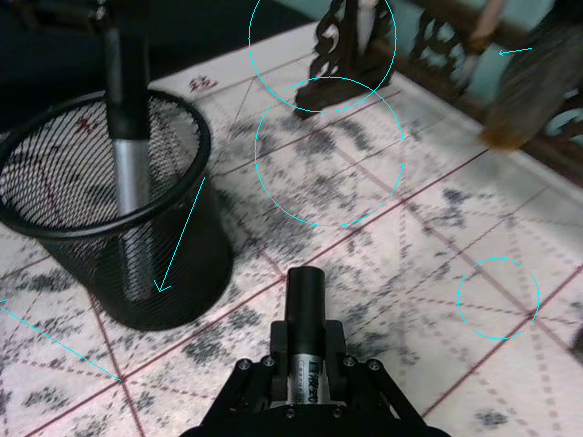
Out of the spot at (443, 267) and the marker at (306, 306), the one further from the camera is the spot at (443, 267).
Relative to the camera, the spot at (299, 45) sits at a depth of 38.4 centimetres.
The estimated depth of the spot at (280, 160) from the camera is 28.1 centimetres.
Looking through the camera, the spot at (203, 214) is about 16.3 centimetres away.
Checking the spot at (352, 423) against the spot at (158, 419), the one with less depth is the spot at (352, 423).
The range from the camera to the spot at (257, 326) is 20.0 centimetres.
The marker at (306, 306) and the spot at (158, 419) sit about 9.2 centimetres from each other.
